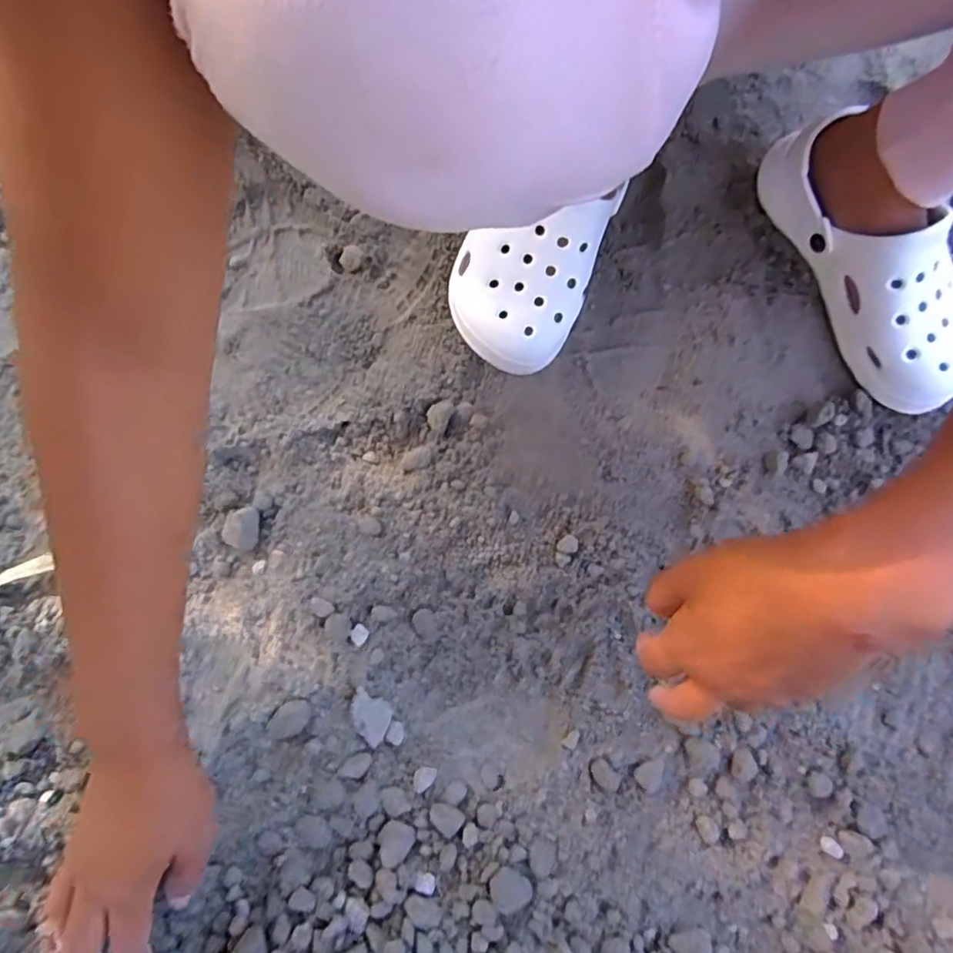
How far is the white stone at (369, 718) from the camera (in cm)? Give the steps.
Endpoints: (389, 703), (367, 744)
Real span ≈ 3.3 cm
Span in pixels = √((389 − 367)² + (744 − 703)²) = 47 px
Focal length ≈ 600 px
Depth = focal length × real span / span in pixels = 600 × 3.3 / 47 = 42.1 cm
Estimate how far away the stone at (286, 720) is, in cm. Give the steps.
Endpoints: (304, 699), (275, 740)
Real span ≈ 3.6 cm
Span in pixels = √((304 − 275)² + (740 − 699)²) = 50 px
Depth = focal length × real span / span in pixels = 600 × 3.6 / 50 = 43.2 cm
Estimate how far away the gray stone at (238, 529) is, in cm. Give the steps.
Endpoints: (242, 507), (242, 553)
Real span ≈ 3.5 cm
Span in pixels = 553 − 507 = 46 px
Depth = focal length × real span / span in pixels = 600 × 3.5 / 46 = 45.7 cm
